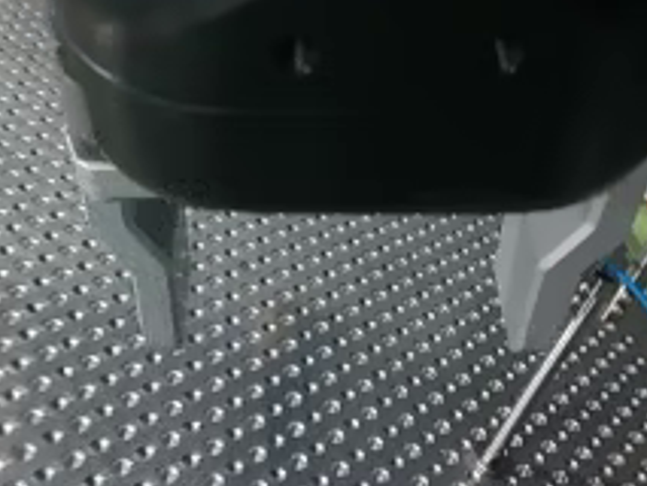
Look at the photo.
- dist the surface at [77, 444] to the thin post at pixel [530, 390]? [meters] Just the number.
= 0.205
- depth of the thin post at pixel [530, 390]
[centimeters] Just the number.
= 42.9
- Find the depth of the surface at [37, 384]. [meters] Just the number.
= 0.406
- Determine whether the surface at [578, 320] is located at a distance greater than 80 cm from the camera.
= no
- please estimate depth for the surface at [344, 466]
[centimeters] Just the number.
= 42.7
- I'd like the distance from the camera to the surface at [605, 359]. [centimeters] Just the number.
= 57.0
